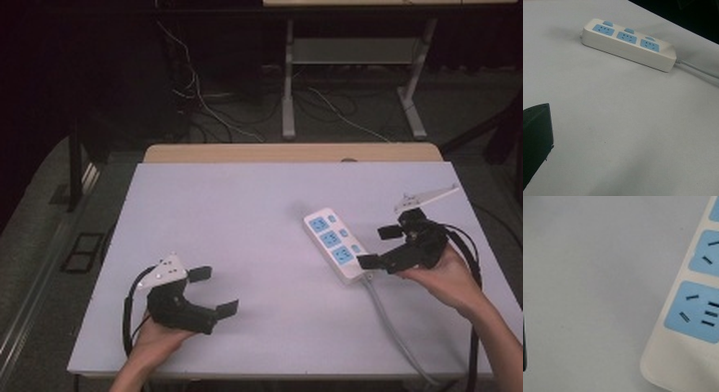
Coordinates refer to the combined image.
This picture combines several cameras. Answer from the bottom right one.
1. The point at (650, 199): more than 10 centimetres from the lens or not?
yes
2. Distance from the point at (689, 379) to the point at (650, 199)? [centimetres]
17.3 centimetres
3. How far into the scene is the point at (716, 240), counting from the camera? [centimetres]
19.4 centimetres
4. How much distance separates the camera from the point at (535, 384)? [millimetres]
221 millimetres
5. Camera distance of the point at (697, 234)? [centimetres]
20.1 centimetres
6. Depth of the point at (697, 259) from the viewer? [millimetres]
192 millimetres
